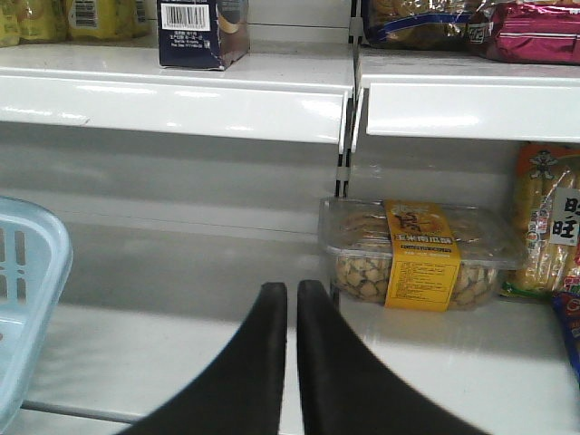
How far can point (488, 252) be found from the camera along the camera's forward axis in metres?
0.507

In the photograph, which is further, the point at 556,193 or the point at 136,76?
the point at 556,193

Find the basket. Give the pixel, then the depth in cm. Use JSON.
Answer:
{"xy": [32, 290], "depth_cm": 37.8}

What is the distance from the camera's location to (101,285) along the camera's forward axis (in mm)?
588

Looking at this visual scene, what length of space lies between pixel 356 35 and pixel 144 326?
0.437m

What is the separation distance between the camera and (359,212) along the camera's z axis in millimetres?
599

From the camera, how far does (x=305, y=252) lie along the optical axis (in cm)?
67.5

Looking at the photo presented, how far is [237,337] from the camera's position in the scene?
87 mm

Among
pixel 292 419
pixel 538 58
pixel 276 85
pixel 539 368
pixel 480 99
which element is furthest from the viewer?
pixel 539 368

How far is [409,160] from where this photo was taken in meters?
0.619

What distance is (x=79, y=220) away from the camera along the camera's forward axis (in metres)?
0.736

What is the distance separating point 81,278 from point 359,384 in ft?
1.998

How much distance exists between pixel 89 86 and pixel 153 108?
1.66 inches

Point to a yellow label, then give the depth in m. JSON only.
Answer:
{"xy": [417, 255], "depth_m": 0.496}

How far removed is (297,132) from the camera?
263mm

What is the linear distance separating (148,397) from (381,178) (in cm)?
40.1

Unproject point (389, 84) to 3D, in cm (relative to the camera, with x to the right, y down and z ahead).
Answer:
(5.6, -6.5, 24.7)

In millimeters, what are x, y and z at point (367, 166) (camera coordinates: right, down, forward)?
(112, -52, 631)

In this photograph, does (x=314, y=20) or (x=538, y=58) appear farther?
(x=314, y=20)
